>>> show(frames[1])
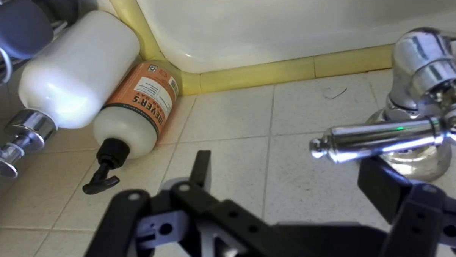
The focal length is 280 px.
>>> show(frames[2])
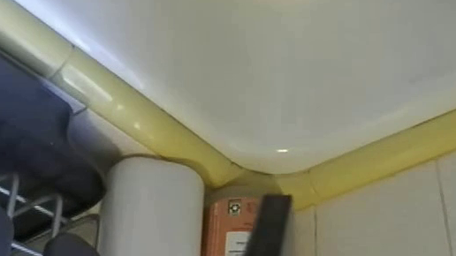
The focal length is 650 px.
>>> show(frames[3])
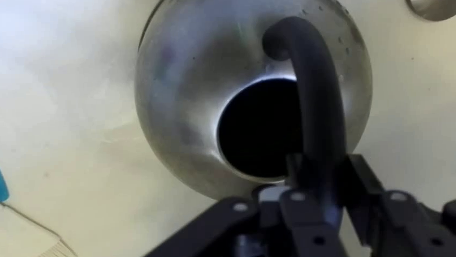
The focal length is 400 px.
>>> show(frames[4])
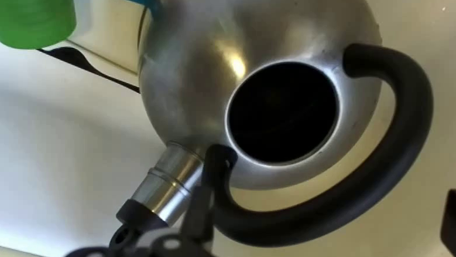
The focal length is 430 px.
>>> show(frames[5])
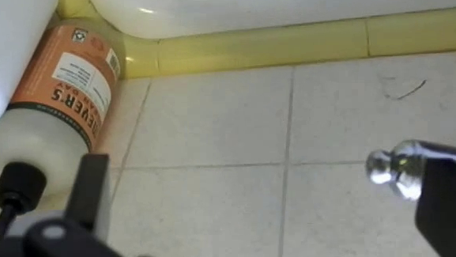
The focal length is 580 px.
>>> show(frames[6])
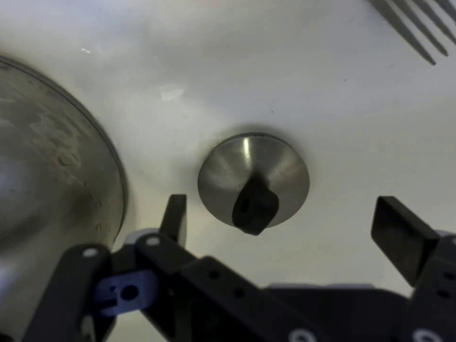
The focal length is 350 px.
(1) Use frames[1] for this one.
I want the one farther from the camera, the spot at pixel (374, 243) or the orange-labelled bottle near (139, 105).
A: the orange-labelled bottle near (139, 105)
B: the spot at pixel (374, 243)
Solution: A
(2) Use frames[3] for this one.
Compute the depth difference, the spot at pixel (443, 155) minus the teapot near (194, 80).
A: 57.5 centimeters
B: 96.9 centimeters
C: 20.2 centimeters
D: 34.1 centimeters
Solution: C
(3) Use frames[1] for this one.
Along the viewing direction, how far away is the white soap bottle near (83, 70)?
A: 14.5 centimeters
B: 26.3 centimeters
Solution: B
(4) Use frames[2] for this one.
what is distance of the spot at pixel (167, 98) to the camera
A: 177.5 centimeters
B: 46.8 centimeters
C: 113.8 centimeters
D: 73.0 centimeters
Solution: B
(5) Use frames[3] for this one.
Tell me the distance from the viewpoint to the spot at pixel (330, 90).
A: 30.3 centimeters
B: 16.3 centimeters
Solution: B
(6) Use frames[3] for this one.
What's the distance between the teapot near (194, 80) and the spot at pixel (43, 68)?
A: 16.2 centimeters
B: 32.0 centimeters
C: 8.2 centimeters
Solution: A
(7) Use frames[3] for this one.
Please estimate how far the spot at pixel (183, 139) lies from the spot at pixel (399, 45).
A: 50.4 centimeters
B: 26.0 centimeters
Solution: B
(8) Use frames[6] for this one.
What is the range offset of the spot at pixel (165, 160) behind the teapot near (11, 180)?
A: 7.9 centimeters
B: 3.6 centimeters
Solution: A
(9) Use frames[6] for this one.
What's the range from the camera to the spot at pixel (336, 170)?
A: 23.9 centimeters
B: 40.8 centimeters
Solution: A
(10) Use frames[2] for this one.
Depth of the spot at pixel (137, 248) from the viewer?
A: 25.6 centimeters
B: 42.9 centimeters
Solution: B
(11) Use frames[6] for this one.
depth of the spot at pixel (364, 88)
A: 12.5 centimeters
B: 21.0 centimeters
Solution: B
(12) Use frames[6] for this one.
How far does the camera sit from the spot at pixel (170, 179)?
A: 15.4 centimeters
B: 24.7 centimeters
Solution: B
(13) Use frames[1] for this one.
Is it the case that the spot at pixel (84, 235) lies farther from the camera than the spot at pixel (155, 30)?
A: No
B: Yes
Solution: A
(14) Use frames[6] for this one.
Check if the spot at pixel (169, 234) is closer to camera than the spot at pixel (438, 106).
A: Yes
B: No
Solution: A
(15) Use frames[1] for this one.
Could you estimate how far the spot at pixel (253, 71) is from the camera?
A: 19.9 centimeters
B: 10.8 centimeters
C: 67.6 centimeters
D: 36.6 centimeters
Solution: D
